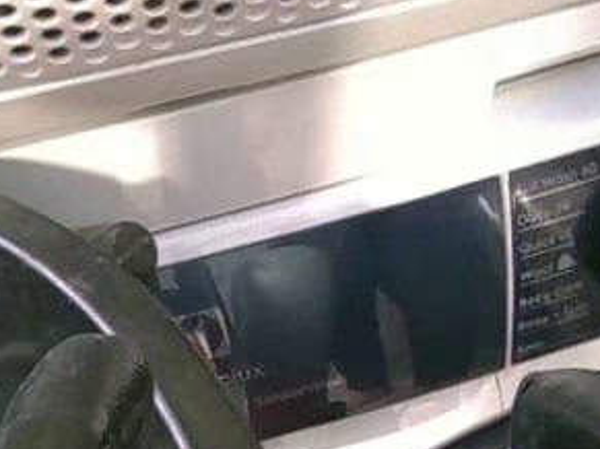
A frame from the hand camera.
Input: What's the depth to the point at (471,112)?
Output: 25.2 centimeters
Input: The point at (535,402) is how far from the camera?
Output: 9.5 centimeters
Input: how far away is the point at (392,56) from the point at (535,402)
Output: 14.9 centimeters
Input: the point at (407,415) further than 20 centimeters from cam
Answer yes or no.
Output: Yes
